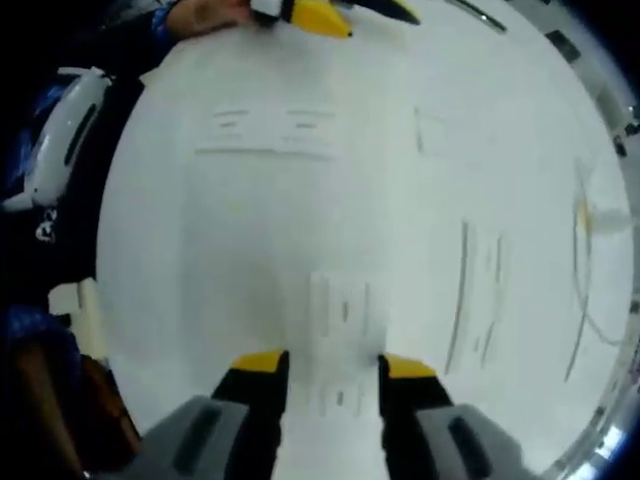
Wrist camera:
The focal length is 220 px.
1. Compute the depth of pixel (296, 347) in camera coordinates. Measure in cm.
11.9 centimetres
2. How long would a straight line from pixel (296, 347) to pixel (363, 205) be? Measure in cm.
9.3 centimetres
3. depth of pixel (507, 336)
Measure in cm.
10.9 centimetres
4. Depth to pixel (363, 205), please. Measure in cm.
12.4 centimetres
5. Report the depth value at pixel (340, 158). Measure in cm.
12.7 centimetres
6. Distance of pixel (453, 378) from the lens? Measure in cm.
10.9 centimetres
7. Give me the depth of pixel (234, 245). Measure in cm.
12.6 centimetres
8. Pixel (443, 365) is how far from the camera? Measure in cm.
11.2 centimetres
